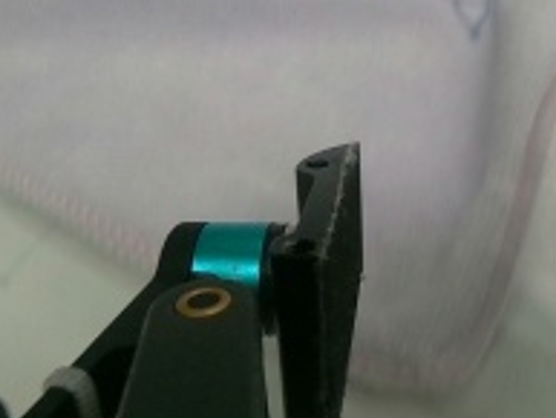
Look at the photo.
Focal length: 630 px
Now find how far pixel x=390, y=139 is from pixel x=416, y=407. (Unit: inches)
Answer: 2.0 inches
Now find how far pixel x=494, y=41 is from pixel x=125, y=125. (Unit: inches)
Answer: 3.0 inches
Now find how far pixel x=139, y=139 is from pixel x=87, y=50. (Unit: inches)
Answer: 1.1 inches
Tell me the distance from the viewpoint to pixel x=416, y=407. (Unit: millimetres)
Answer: 109 millimetres
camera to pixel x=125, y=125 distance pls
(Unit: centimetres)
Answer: 13.7 centimetres
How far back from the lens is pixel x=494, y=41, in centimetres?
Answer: 11.3 centimetres
